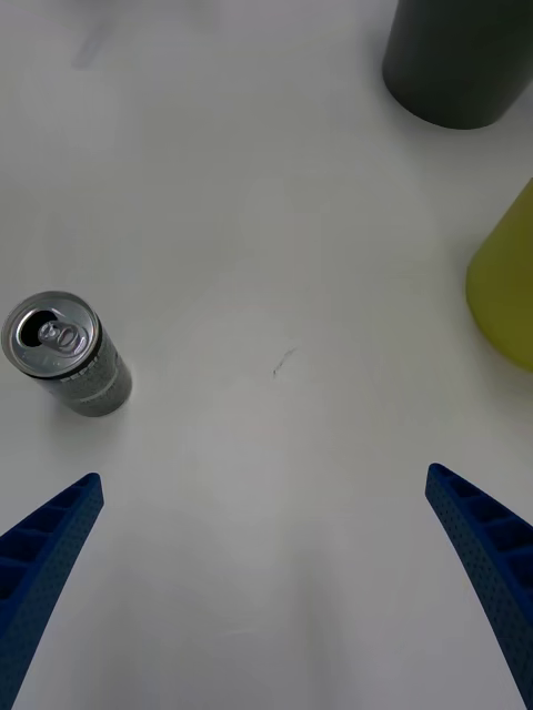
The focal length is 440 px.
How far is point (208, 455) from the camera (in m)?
0.325
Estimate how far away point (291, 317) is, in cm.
37.4
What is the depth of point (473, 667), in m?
0.296
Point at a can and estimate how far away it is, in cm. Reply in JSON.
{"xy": [63, 344], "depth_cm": 23.9}
